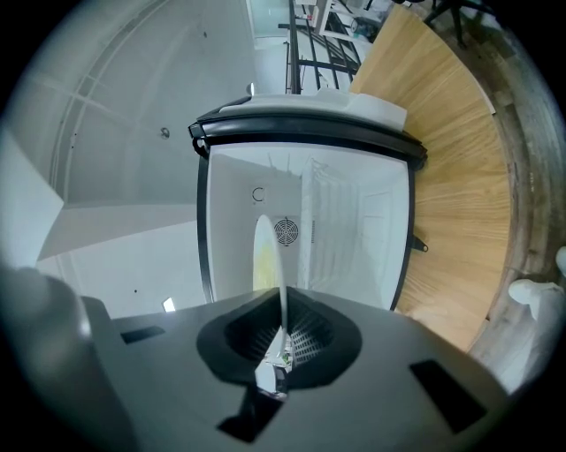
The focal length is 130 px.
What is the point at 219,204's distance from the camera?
0.835ft

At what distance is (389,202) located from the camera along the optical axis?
0.908 ft

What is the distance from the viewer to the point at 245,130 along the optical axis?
184mm

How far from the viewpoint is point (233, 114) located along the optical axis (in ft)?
0.547

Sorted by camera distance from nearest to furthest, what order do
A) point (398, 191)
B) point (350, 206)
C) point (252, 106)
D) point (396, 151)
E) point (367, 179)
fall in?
1. point (252, 106)
2. point (396, 151)
3. point (398, 191)
4. point (367, 179)
5. point (350, 206)

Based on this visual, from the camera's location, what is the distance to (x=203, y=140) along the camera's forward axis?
0.200 m

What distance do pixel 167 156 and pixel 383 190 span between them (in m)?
3.156

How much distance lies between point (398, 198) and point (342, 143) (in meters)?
0.187

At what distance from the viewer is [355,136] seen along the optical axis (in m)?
0.185

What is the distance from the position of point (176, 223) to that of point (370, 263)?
60.05 inches

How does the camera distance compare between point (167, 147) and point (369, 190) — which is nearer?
point (369, 190)

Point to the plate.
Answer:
[265,255]

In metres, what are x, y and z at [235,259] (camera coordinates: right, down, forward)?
(-0.123, 0.092, 0.330)

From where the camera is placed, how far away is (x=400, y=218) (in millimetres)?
250

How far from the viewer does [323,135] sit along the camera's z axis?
0.200 metres

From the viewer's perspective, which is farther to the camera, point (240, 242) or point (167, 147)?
point (167, 147)

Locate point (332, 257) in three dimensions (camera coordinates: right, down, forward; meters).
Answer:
(0.171, 0.114, 0.432)

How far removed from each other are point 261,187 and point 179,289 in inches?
127.45
